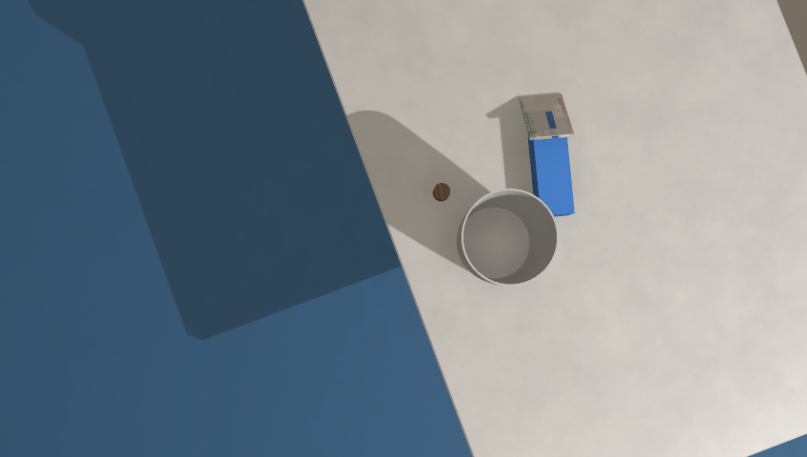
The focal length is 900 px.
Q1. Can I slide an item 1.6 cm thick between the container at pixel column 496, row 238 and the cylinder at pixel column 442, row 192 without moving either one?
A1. yes

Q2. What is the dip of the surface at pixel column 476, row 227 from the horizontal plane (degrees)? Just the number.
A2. 0

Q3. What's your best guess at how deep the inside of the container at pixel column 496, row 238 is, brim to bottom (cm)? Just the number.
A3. 16.2

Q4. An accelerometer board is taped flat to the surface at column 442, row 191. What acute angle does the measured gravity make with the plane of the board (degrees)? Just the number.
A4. 89

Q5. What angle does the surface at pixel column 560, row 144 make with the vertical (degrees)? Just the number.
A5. 90

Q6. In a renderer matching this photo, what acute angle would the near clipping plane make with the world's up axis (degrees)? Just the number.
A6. 87

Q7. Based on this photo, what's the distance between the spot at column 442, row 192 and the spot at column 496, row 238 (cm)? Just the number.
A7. 9.0

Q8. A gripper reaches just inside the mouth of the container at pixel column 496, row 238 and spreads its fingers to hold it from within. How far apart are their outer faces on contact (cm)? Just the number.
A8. 10.0

